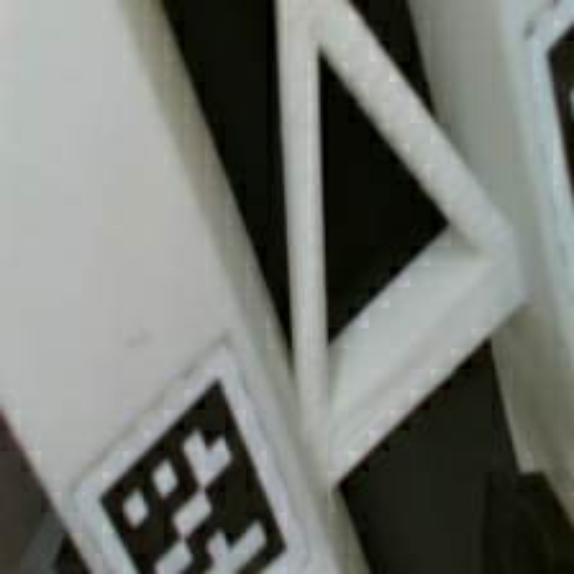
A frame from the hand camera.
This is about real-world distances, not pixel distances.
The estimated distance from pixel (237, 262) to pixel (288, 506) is 23 millimeters.
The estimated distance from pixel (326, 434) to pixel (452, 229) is 31 millimeters.
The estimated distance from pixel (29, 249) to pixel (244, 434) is 32 millimeters.
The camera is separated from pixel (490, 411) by 99 millimeters.
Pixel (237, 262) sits 65 millimeters from the camera.
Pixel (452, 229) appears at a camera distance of 74 millimeters.
